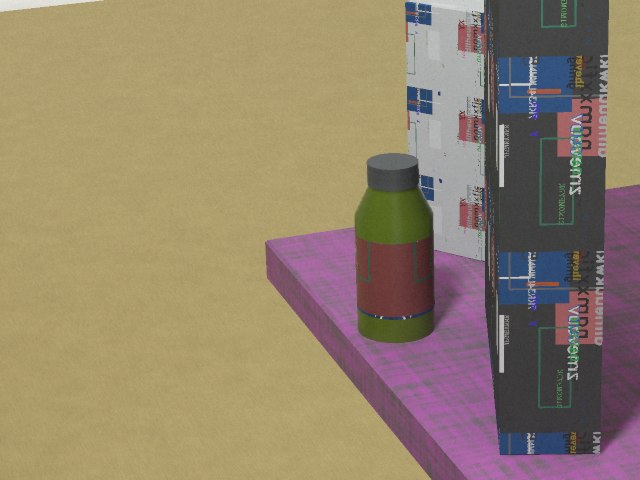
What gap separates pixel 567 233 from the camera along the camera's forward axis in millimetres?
943

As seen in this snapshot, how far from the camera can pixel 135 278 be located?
3430mm

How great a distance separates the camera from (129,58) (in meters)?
4.790

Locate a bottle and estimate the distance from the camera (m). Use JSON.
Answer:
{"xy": [394, 253], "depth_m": 1.104}

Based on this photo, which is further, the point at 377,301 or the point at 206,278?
the point at 206,278

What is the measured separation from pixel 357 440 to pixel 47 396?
0.513 metres

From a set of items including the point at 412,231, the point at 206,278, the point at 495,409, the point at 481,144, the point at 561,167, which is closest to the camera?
the point at 561,167

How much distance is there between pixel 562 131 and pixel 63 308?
96.86 inches

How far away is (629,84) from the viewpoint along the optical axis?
443.4 cm

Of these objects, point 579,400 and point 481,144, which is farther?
point 481,144

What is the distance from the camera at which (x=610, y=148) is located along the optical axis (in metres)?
4.011

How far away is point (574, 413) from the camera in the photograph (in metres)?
0.978

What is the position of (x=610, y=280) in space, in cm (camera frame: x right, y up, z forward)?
(18.2, -2.5, 120.2)

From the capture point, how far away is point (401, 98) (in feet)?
14.415

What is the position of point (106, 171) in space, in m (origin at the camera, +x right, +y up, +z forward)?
(-0.444, 0.142, 3.986)

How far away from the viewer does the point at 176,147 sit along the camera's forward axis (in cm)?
411.7

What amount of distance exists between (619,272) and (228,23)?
393.2 centimetres

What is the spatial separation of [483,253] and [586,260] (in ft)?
0.948
